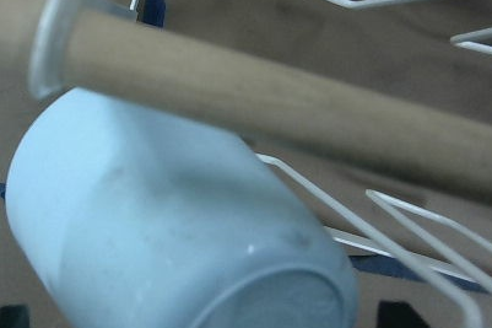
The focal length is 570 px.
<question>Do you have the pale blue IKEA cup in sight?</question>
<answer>yes</answer>
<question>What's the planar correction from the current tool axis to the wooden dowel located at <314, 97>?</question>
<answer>right: 1 cm / up: 7 cm</answer>
